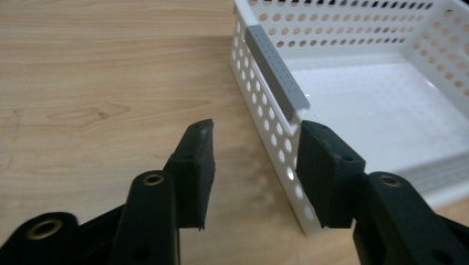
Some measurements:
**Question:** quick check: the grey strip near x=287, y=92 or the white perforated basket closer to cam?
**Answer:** The grey strip.

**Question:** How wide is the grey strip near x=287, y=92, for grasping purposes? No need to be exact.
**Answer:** Approx. 14 mm.

